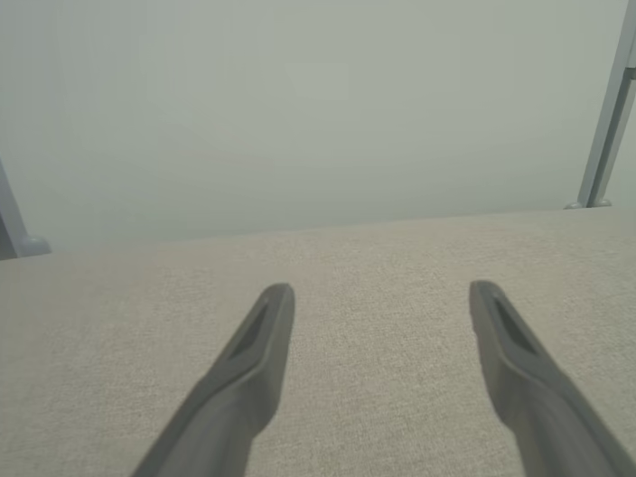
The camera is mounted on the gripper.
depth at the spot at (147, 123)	70.9cm
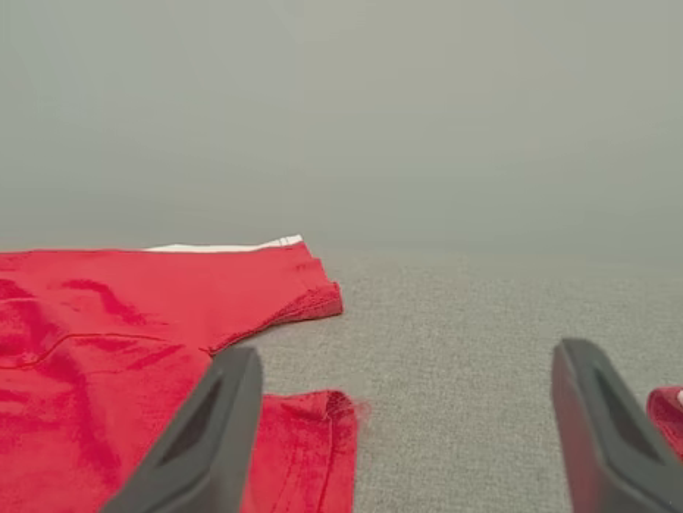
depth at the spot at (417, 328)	42.4cm
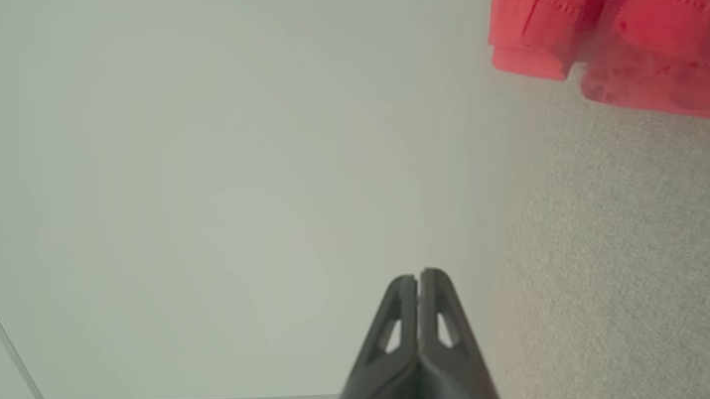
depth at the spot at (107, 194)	88.8cm
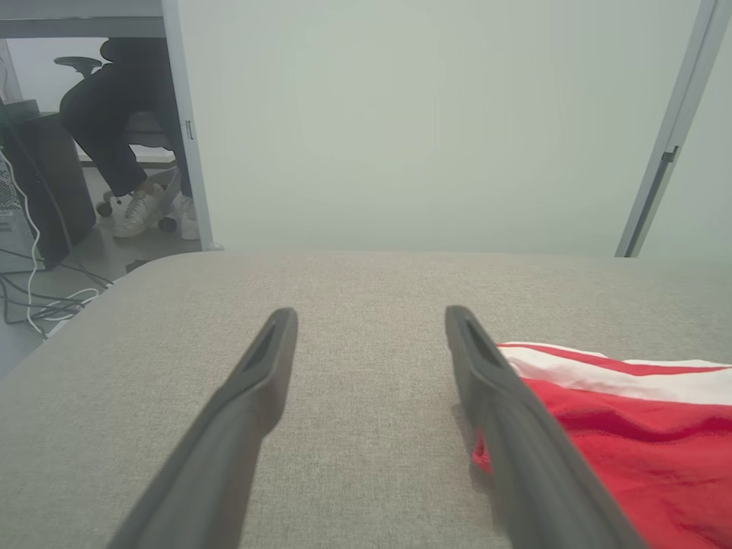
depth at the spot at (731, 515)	19.3cm
